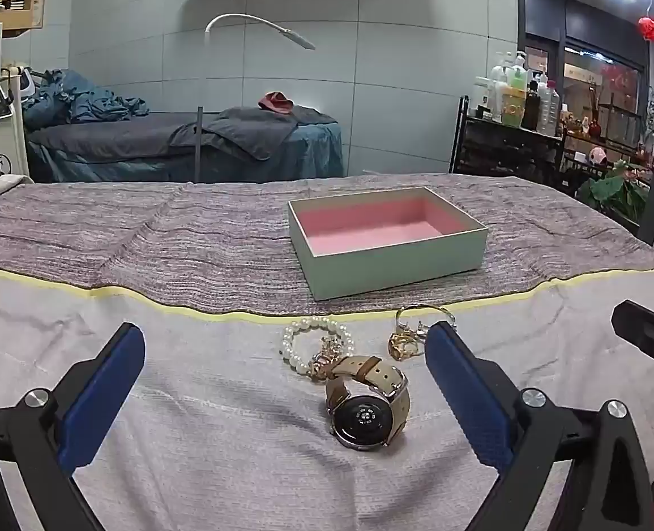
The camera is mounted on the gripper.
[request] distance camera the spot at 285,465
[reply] Roughly 179 millimeters.
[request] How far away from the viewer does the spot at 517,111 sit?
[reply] Roughly 881 millimeters.
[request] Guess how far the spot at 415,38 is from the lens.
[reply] Roughly 1246 millimeters.
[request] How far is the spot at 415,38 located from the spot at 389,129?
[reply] Roughly 442 millimeters.
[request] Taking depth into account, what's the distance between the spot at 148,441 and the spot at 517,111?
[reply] Roughly 1144 millimeters.
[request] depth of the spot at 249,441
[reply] Roughly 190 millimeters.
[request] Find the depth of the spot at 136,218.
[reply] Roughly 459 millimeters.
